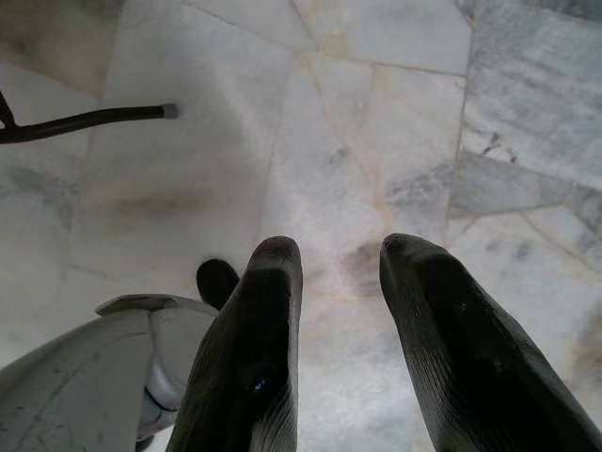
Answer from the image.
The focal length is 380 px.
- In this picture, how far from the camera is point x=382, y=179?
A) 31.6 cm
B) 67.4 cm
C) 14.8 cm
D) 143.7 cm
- B
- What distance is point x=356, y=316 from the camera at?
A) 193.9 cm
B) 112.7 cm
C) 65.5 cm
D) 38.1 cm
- C
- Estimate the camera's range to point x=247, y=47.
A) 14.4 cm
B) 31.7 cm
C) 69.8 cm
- C
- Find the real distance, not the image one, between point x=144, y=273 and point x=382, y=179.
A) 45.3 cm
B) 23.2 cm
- A
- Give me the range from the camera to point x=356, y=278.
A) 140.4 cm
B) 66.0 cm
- B
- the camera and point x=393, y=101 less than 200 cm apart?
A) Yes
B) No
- A
